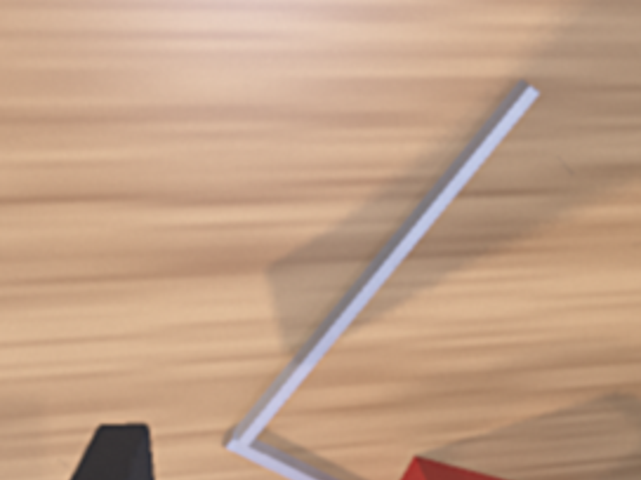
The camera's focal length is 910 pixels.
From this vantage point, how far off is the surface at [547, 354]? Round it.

6 in.

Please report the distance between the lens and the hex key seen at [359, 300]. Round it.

5 in.

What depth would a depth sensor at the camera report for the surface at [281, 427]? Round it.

6 in.

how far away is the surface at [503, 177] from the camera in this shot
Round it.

5 in.

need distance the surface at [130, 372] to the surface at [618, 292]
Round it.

3 in.

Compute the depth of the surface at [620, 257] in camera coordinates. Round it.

6 in.

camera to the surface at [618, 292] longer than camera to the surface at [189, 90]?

Yes.

